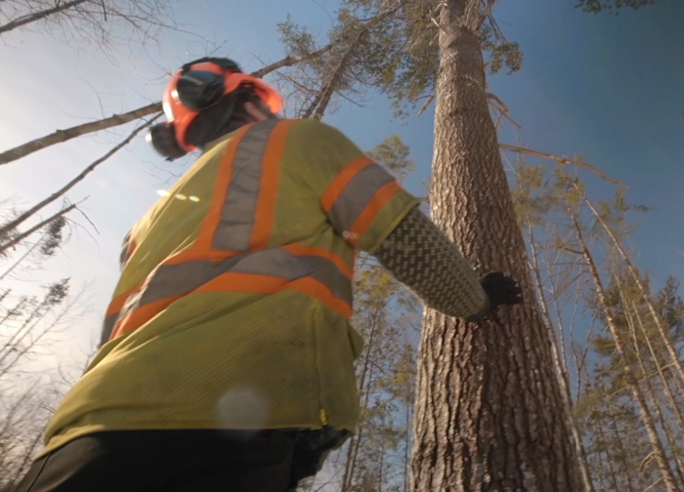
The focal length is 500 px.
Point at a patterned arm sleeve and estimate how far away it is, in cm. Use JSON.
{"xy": [433, 267], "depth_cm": 98.6}
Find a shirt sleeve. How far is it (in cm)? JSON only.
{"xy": [352, 186], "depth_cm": 91.3}
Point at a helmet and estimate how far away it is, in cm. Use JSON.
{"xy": [203, 103], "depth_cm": 120.5}
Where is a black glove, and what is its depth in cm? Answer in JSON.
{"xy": [501, 289], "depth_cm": 122.0}
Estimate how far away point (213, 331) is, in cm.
71.5
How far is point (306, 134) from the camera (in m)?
0.97
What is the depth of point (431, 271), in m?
0.99
